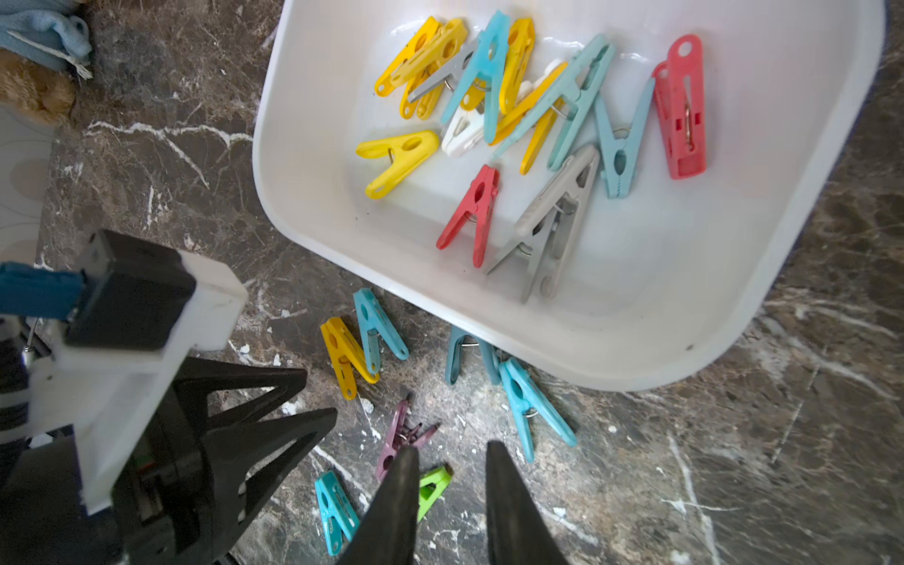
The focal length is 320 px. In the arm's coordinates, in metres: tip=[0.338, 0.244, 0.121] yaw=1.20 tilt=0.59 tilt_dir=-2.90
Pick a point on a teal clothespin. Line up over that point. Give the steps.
Teal clothespin: pixel (525, 397)
Spot straight below the gripper: (511, 374)
Error right in the image ≈ 0.008 m
Error up in the image ≈ -0.011 m
Image right, in the arm's axes = (cos(yaw), sin(yaw)) = (cos(1.20), sin(1.20)) = (0.362, 0.932)
Image up, in the arm's axes = (-sin(yaw), cos(yaw)) = (-0.932, 0.362)
Move = error right · image right + error up · image up = 0.008 · (0.362, 0.932) + (-0.011) · (-0.932, 0.362) = (0.013, 0.003) m
Goal = tip + move = (0.338, 0.244) + (0.013, 0.003) = (0.351, 0.247) m
Length of the move = √(0.013² + 0.003²) = 0.013 m
Lined up to begin with (within 0.02 m)? 0.013 < 0.02, so yes
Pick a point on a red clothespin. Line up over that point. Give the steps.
Red clothespin: pixel (679, 97)
Spot straight below the gripper: (511, 374)
Error right in the image ≈ 0.079 m
Error up in the image ≈ 0.129 m
Image right, in the arm's axes = (cos(yaw), sin(yaw)) = (cos(1.20), sin(1.20)) = (0.362, 0.932)
Image up, in the arm's axes = (-sin(yaw), cos(yaw)) = (-0.932, 0.362)
Move = error right · image right + error up · image up = 0.079 · (0.362, 0.932) + 0.129 · (-0.932, 0.362) = (-0.092, 0.120) m
Goal = tip + move = (0.338, 0.244) + (-0.092, 0.120) = (0.246, 0.364) m
Length of the move = √((-0.092)² + 0.120²) = 0.151 m
Lined up to begin with (within 0.02 m)? 0.151 ≥ 0.02, so no
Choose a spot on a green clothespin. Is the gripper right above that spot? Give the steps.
Green clothespin: pixel (434, 481)
Spot straight below the gripper: (511, 374)
Error right in the image ≈ -0.051 m
Error up in the image ≈ -0.072 m
Image right, in the arm's axes = (cos(yaw), sin(yaw)) = (cos(1.20), sin(1.20)) = (0.362, 0.932)
Image up, in the arm's axes = (-sin(yaw), cos(yaw)) = (-0.932, 0.362)
Move = error right · image right + error up · image up = -0.051 · (0.362, 0.932) + (-0.072) · (-0.932, 0.362) = (0.049, -0.074) m
Goal = tip + move = (0.338, 0.244) + (0.049, -0.074) = (0.387, 0.170) m
Length of the move = √(0.049² + (-0.074)²) = 0.089 m
Lined up (within 0.02 m)? 0.089 ≥ 0.02, so no
